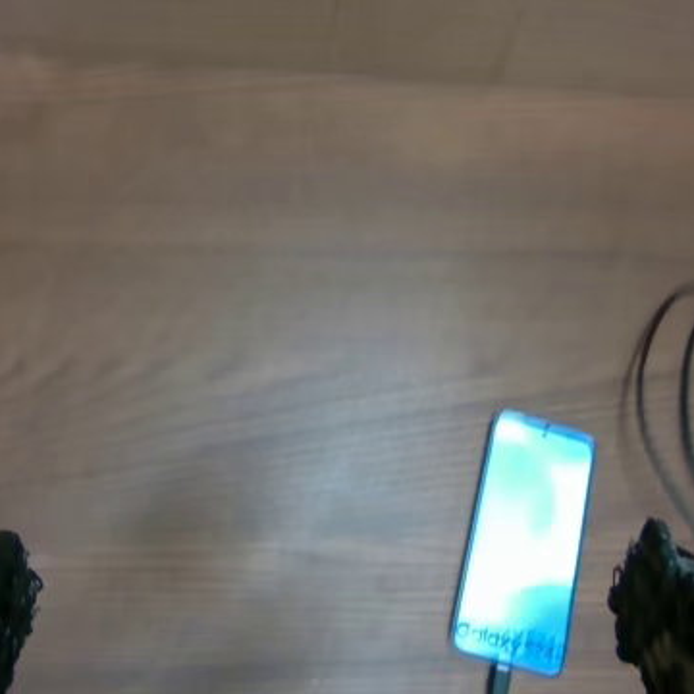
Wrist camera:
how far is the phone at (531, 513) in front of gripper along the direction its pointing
about 26.2 cm
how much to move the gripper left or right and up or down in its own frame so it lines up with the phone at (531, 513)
right 13.2 cm and down 21.6 cm
